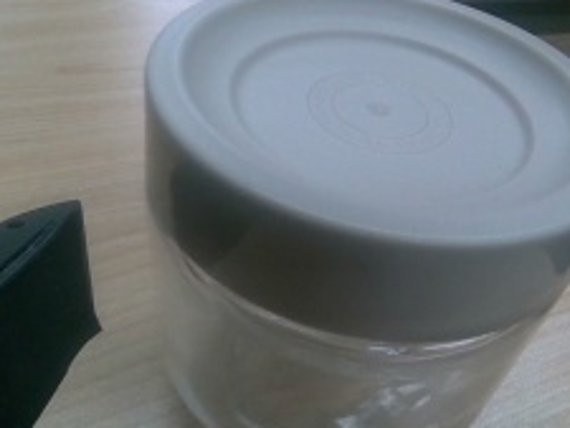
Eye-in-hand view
<question>What's the z-distance of the spot at (135, 234) from the camera? A rough figure will do.</question>
<answer>177 mm, roughly.</answer>
<question>Along the viewing direction, how far away is the spot at (495, 26)? A rough figure will do.</question>
<answer>It's 111 mm away.</answer>
<question>Guess how far the spot at (345, 36) is from the lens. A rough figure will do.</question>
<answer>111 mm, roughly.</answer>
<question>I want to know how far the spot at (39, 39) is from the camera. A rough figure will do.</question>
<answer>That's 256 mm.</answer>
<question>please estimate depth for the spot at (79, 130)
A rough figure will do.</question>
<answer>The spot at (79, 130) sits about 211 mm away.</answer>
<question>Is the spot at (523, 176) at less than 100 mm from the camera? True or false?</question>
<answer>true</answer>
